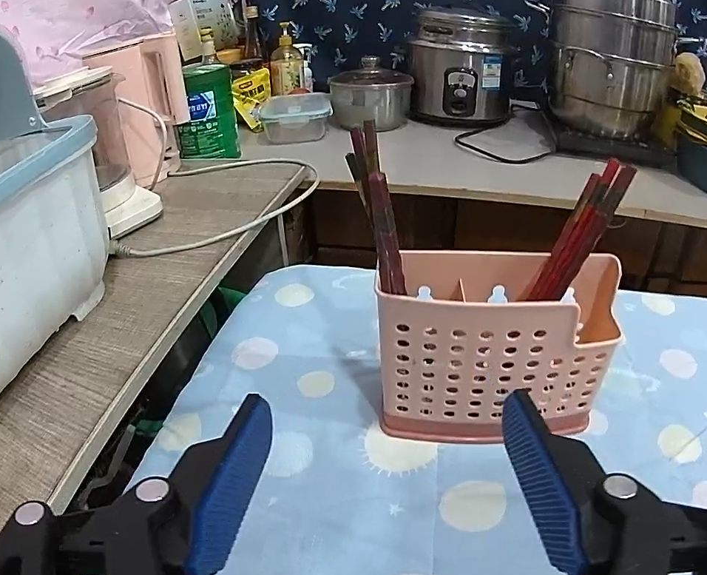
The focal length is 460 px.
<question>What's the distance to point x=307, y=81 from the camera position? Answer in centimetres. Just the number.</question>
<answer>110.2</answer>
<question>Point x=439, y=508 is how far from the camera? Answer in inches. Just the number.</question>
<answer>12.2</answer>
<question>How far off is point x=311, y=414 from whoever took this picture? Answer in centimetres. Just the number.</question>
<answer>39.4</answer>
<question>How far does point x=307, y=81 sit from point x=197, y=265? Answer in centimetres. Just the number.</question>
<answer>80.1</answer>
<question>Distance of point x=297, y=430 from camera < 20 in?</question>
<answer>Yes</answer>
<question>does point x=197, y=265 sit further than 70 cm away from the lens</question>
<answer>No</answer>
